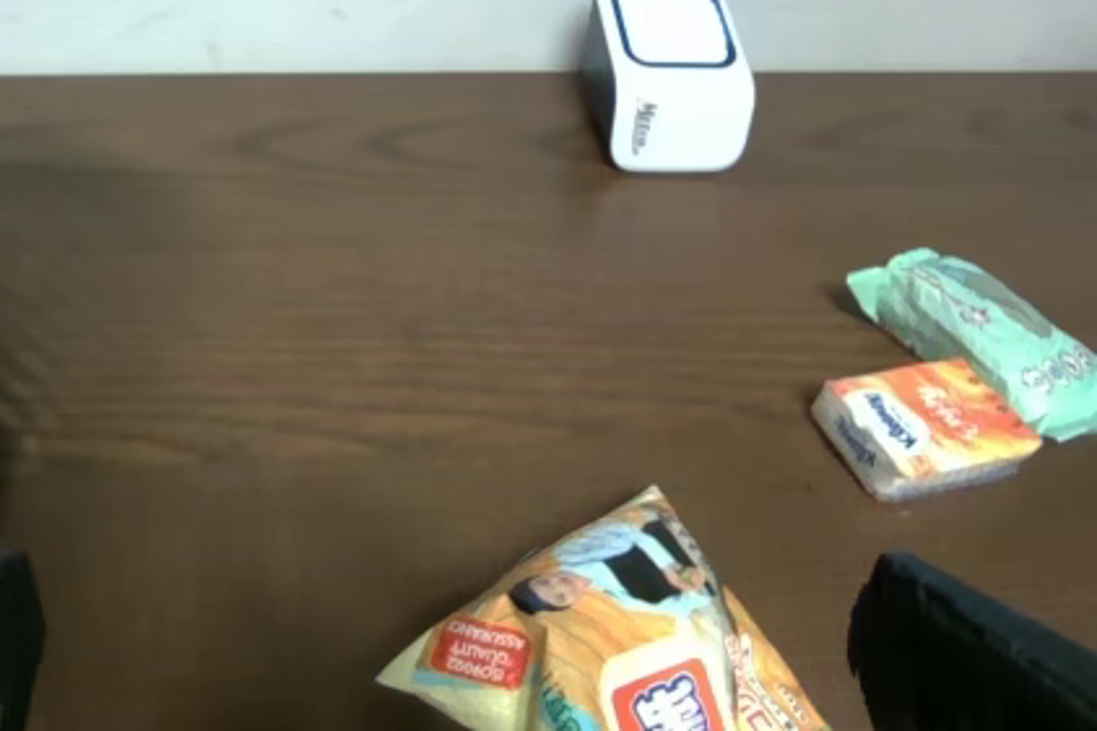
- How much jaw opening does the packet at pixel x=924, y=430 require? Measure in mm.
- It measures about 77 mm.
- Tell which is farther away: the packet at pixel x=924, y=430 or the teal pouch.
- The teal pouch is deeper.
